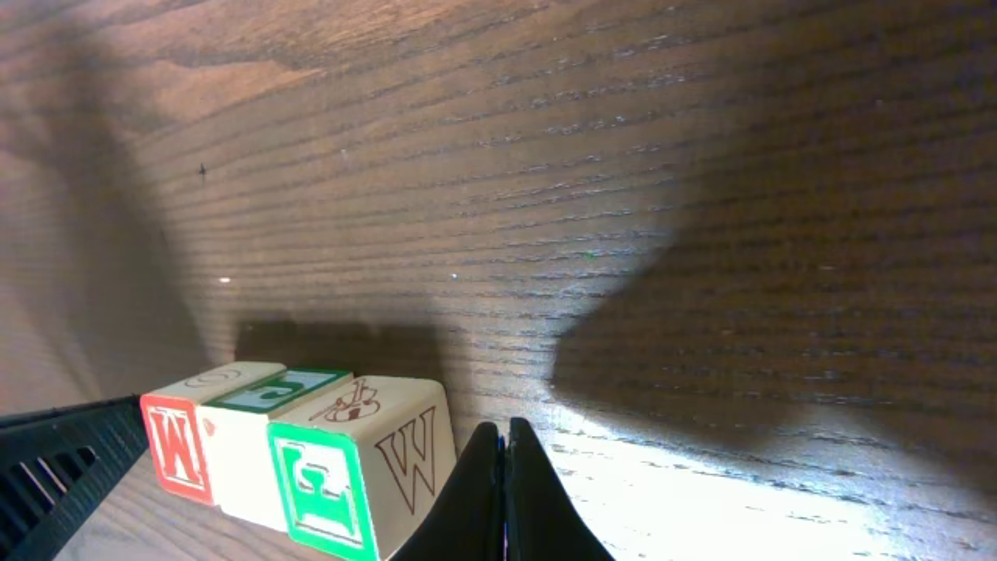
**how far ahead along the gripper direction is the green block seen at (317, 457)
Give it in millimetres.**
About 9 mm.

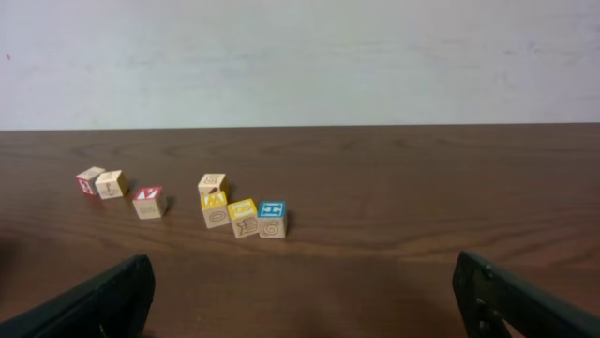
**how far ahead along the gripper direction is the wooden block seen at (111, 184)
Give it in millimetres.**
About 303 mm.

